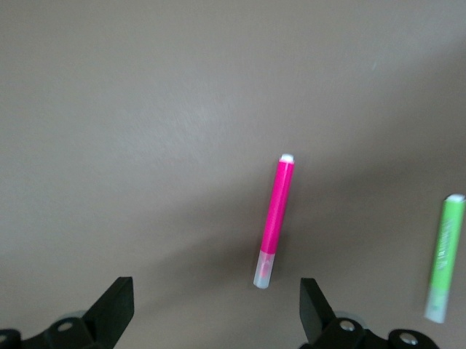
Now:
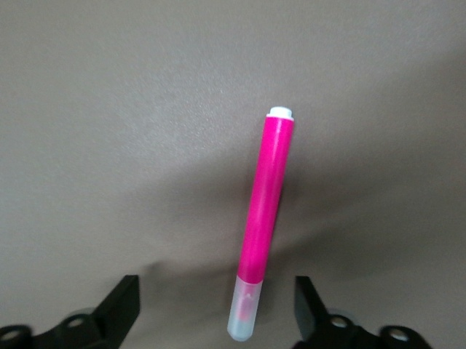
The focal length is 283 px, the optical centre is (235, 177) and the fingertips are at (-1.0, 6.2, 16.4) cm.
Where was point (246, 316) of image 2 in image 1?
[265, 274]
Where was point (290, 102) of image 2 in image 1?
[293, 147]
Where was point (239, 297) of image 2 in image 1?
[262, 262]
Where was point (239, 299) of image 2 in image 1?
[261, 263]
